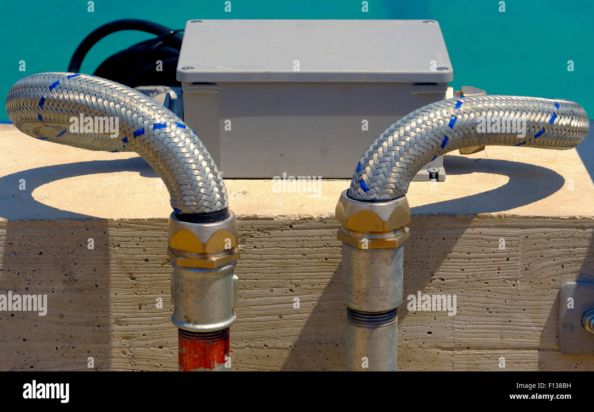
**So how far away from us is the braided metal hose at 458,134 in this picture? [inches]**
29.6 inches.

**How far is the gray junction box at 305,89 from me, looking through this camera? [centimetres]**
86.4 centimetres.

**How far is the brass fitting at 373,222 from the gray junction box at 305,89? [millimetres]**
184 millimetres.

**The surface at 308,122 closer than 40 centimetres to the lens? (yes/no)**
No.

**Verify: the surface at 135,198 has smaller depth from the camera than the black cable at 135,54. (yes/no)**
Yes.

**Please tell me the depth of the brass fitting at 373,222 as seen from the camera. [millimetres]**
718 millimetres.

